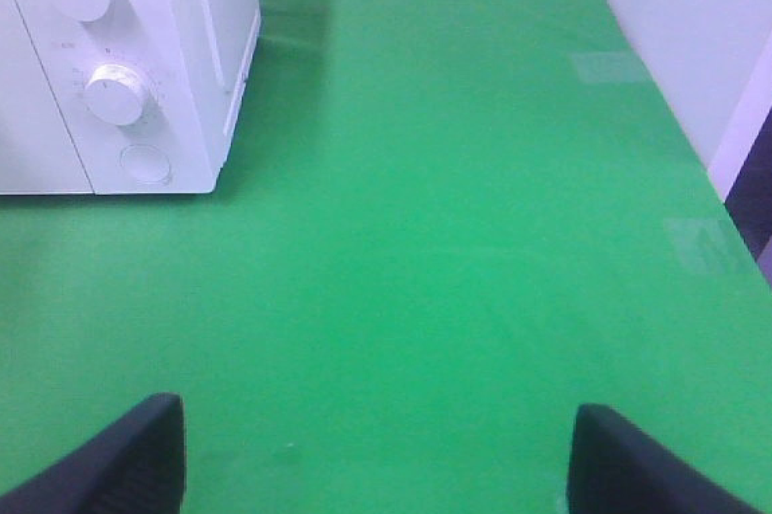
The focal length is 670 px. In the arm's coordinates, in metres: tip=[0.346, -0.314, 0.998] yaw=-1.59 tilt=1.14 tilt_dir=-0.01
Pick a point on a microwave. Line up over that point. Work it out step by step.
Microwave: pixel (102, 81)
Spot straight below the gripper: below the picture
Offset right in the picture ≈ -0.171 m
Offset up in the picture ≈ 0.323 m
Picture right, in the arm's axes = (cos(yaw), sin(yaw)) = (cos(-1.59), sin(-1.59)) = (-0.019, -1.000)
Picture up, in the arm's axes = (-sin(yaw), cos(yaw)) = (1.000, -0.019)
Move = offset right × picture right + offset up × picture up = -0.171 × (-0.019, -1.000) + 0.323 × (1.000, -0.019) = (0.326, 0.165) m
Goal = tip + move = (0.346, -0.314) + (0.326, 0.165) = (0.672, -0.149) m
Length of the move = √(0.326² + 0.165²) = 0.365 m
Already lined up (within 0.02 m)? 0.365 ≥ 0.02, so no
